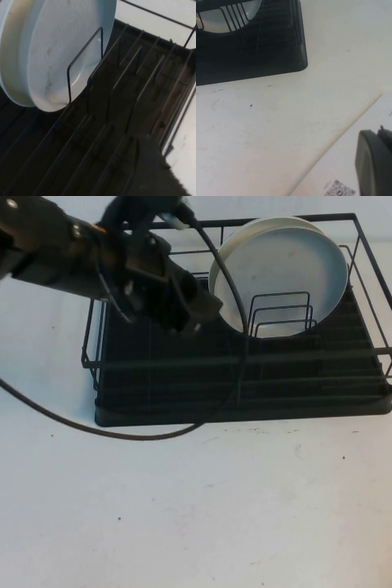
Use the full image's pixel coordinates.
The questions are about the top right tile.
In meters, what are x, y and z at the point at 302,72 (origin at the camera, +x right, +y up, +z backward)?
(0.013, 0.040, -0.389)

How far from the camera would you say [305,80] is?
0.374 m

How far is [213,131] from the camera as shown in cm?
32.3

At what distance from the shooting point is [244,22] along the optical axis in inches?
17.77

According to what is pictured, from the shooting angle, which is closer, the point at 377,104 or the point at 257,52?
the point at 377,104

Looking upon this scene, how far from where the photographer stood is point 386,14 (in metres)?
0.474

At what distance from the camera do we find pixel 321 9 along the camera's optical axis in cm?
52.1

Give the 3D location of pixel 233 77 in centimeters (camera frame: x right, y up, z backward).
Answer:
(-9.8, 3.4, -39.9)

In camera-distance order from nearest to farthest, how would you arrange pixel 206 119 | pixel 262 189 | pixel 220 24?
1. pixel 262 189
2. pixel 206 119
3. pixel 220 24

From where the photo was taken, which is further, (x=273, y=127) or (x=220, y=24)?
(x=220, y=24)

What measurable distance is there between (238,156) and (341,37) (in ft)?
0.908

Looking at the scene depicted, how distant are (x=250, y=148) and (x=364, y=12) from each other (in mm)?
354

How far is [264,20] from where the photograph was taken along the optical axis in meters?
0.494

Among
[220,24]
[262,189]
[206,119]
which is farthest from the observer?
[220,24]

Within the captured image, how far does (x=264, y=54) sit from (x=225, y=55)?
0.070 meters

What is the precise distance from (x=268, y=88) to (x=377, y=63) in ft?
0.548

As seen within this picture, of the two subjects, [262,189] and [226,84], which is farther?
[226,84]

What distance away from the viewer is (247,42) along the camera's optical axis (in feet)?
1.437

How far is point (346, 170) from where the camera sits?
0.247 meters

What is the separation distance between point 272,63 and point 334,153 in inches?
7.46

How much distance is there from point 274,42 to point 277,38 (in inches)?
0.50

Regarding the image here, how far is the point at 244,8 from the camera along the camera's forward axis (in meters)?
0.446

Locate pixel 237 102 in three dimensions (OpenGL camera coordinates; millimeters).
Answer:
(-83, -6, -360)
